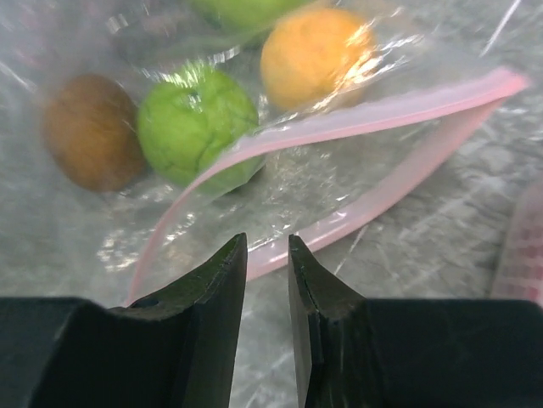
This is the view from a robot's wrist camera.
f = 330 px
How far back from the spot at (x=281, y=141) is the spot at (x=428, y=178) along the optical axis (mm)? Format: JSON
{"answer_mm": 80}
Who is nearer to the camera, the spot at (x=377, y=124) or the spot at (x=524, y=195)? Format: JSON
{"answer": "spot at (x=377, y=124)"}
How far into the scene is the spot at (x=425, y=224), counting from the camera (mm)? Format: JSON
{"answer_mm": 216}
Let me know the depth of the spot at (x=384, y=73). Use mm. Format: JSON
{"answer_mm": 218}
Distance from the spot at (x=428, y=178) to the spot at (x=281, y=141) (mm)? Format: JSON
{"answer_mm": 126}
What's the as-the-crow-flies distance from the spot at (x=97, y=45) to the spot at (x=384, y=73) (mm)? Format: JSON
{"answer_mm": 198}
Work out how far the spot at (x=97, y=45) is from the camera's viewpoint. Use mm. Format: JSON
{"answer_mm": 231}
